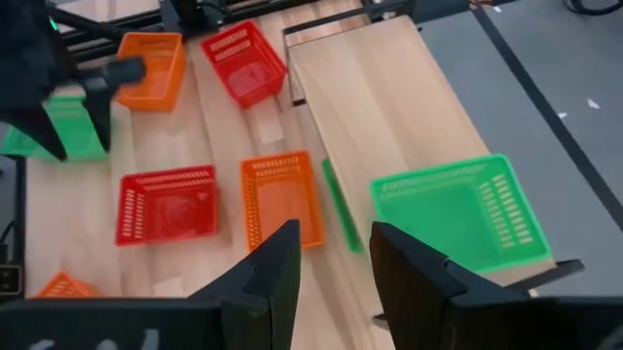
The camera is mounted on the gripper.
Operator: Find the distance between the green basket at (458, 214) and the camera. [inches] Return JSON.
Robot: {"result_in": 15.2}
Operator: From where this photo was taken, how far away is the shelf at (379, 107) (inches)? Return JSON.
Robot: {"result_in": 17.0}
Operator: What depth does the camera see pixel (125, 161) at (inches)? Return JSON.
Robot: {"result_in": 22.6}
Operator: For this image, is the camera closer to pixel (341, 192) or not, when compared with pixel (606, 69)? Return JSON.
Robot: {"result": true}
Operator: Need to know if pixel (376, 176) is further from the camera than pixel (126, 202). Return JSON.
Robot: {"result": false}
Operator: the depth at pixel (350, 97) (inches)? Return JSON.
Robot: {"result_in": 17.2}
